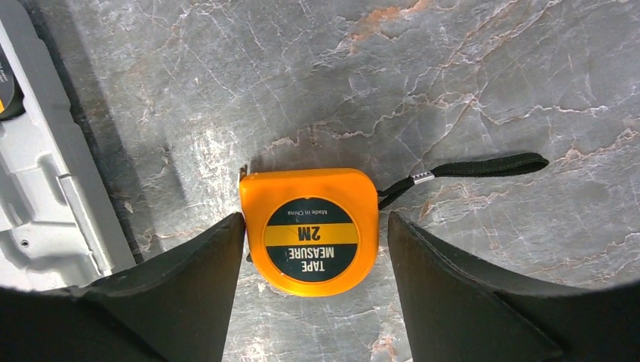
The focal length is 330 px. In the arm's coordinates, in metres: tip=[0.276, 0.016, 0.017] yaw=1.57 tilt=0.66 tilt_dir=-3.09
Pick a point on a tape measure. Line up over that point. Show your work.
Tape measure: at (309, 207)
Going straight down, the gripper lands at: (315, 219)
Offset right in the picture ≈ -0.002 m
Offset up in the picture ≈ 0.008 m
Picture right, in the arm's axes = (cos(yaw), sin(yaw)) = (cos(1.57), sin(1.57)) = (0.001, 1.000)
Picture up, in the arm's axes = (-sin(yaw), cos(yaw)) = (-1.000, 0.001)
Move = offset right × picture right + offset up × picture up = -0.002 × (0.001, 1.000) + 0.008 × (-1.000, 0.001) = (-0.008, -0.002) m
Target = tip + move = (0.276, 0.016) + (-0.008, -0.002) = (0.268, 0.014) m
Distance to move = √((-0.008)² + (-0.002)²) = 0.008 m
Already lined up (within 0.02 m)? 0.008 < 0.02, so yes
